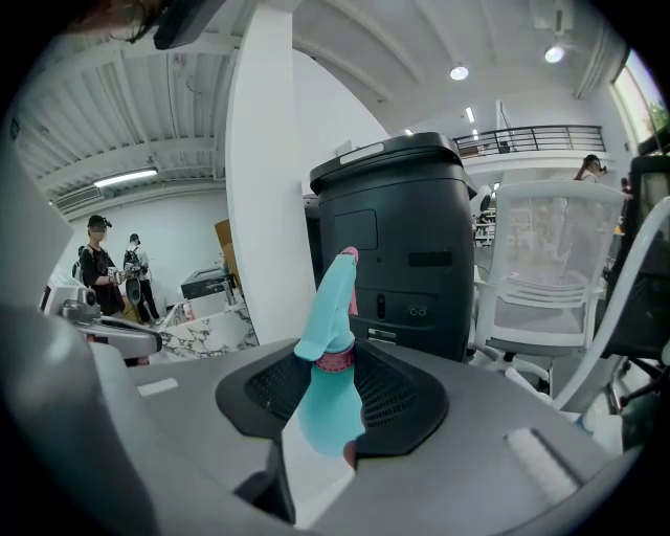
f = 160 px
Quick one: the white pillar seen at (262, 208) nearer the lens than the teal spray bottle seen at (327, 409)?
No.
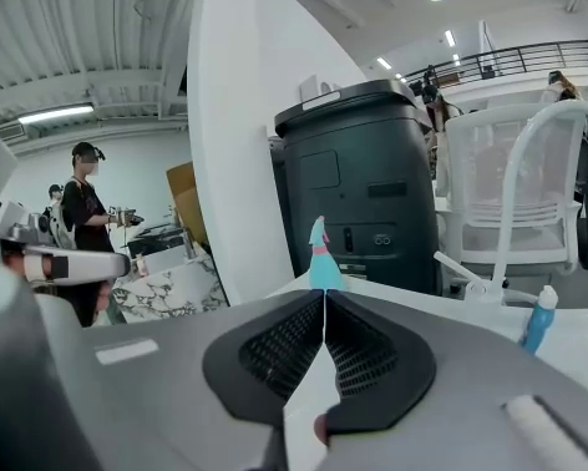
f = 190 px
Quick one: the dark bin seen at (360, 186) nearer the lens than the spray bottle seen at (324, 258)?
No.
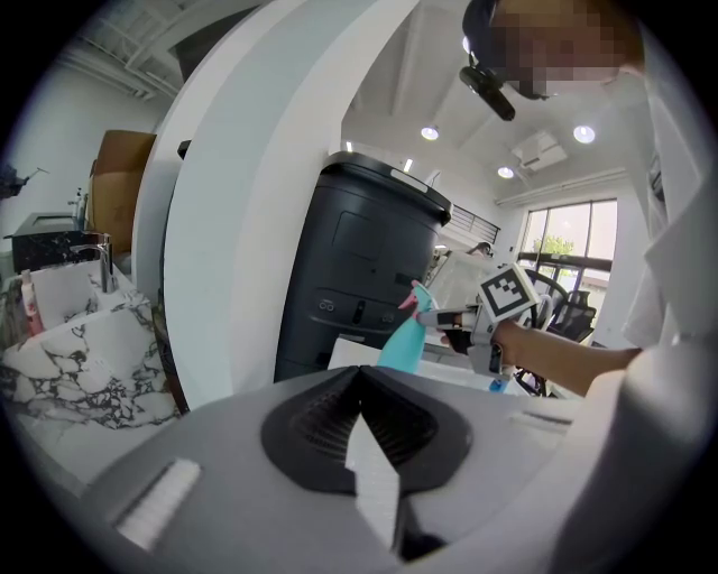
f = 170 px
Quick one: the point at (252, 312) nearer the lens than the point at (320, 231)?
Yes.
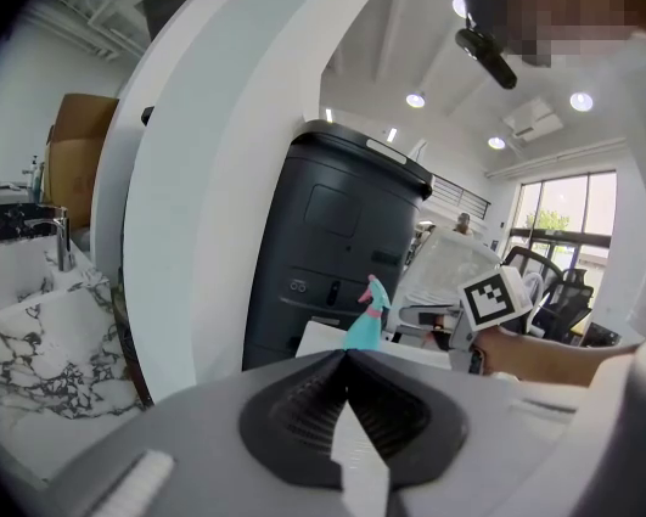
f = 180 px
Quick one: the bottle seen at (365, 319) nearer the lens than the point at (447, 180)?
Yes.
